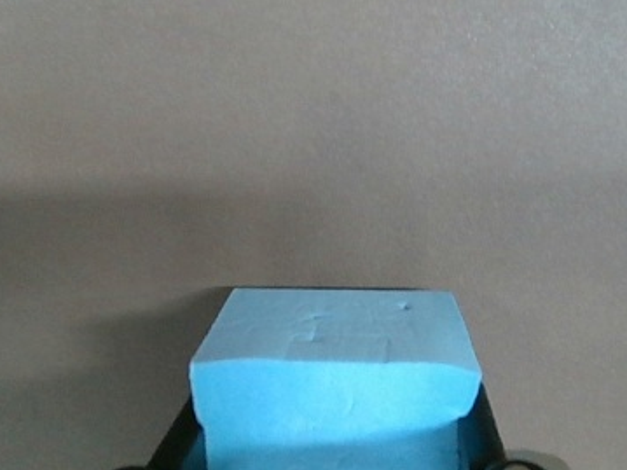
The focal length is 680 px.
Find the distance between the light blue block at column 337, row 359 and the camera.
I'd estimate 0.137 m.
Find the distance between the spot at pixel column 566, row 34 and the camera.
I'd estimate 0.191 m.
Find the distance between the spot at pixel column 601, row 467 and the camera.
I'd estimate 0.213 m.
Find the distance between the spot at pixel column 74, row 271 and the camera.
I'd estimate 0.205 m.
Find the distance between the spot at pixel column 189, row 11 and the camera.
I'd estimate 0.194 m.
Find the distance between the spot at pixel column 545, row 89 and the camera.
I'd estimate 0.194 m.
